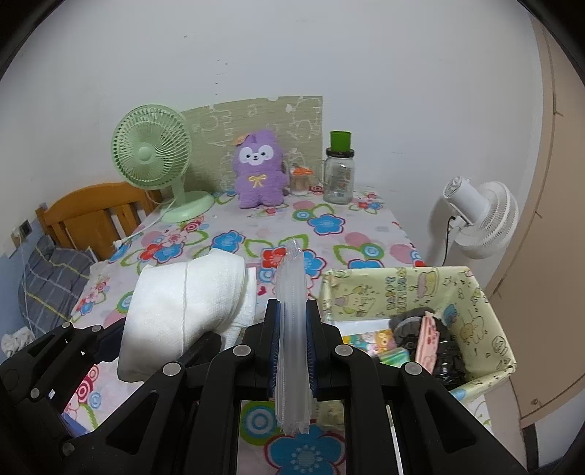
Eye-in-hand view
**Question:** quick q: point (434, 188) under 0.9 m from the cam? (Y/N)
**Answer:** Y

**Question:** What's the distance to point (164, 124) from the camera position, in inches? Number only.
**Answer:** 15.0

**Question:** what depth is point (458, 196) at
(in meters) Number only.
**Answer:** 0.529

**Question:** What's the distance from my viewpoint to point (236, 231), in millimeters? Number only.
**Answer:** 500

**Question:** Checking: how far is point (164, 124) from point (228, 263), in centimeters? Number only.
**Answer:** 45.0

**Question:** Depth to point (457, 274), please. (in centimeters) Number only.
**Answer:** 23.1

